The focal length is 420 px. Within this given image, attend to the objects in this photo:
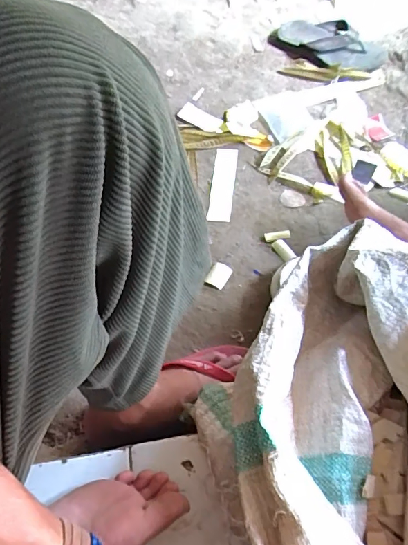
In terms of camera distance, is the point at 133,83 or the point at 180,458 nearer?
the point at 133,83

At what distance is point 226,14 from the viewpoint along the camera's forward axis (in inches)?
42.81

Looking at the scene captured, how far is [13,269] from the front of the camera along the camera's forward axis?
8.17 inches

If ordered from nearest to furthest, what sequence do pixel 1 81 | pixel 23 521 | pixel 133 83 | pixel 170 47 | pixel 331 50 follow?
pixel 1 81
pixel 133 83
pixel 23 521
pixel 331 50
pixel 170 47

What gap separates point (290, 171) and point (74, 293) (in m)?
0.692

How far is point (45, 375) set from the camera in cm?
25.7

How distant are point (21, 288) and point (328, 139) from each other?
0.811m

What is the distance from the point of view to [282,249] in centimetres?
72.7

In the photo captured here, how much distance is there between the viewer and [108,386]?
413 mm

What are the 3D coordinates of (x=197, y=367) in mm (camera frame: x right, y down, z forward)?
(-9, 131, 585)

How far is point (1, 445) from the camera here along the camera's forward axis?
0.920 feet

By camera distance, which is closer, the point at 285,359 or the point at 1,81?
the point at 1,81

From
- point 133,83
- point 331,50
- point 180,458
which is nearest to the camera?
point 133,83

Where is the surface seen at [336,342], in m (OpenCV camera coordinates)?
(0.143, 0.075, 0.461)

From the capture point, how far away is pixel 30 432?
283 millimetres

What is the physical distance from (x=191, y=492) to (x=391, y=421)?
0.734 ft

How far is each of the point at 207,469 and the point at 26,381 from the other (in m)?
0.274

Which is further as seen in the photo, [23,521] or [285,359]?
[285,359]

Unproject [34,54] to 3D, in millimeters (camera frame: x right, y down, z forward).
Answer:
(-68, -88, 170)

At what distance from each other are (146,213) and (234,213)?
56.9cm

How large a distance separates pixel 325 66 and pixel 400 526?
892mm

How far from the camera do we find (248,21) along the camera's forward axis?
1.073m

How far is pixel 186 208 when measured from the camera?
36.4cm
